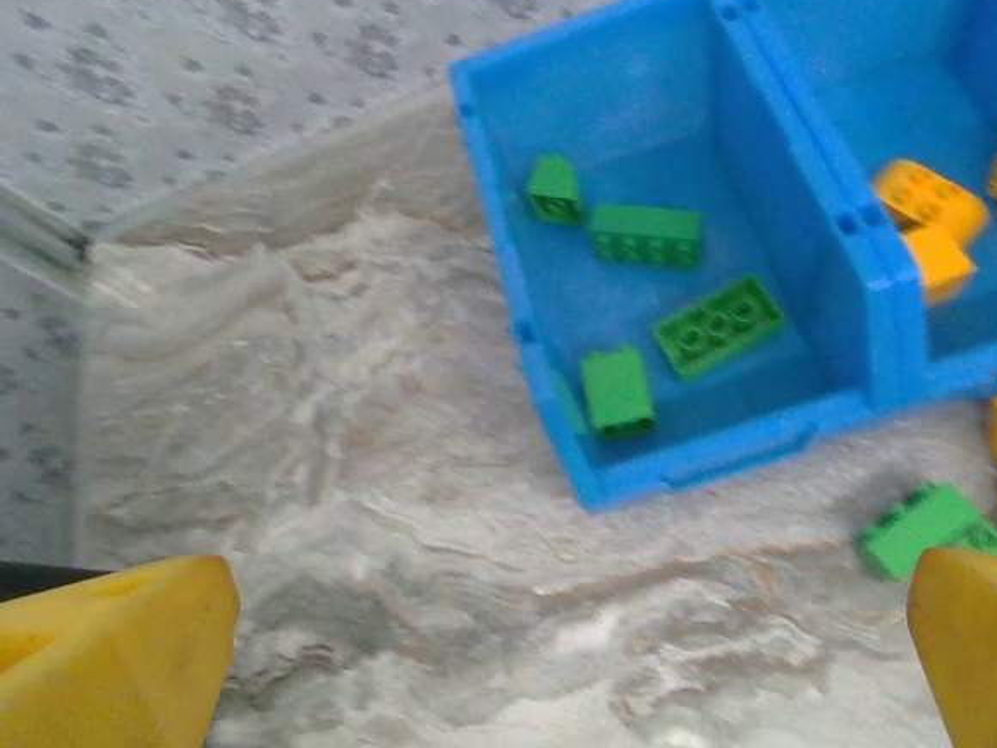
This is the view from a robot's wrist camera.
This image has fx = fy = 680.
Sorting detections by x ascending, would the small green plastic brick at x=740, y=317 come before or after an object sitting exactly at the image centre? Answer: after
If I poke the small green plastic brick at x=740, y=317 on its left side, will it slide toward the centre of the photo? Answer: no
